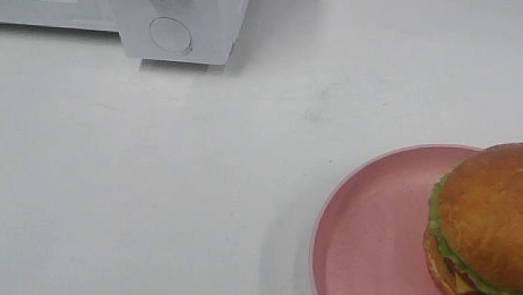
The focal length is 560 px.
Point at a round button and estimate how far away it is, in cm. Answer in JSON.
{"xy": [170, 35], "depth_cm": 49.2}
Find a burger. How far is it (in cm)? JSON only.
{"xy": [517, 234], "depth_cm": 32.2}
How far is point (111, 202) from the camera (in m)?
0.439
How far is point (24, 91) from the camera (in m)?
0.509
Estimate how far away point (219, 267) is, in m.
0.408
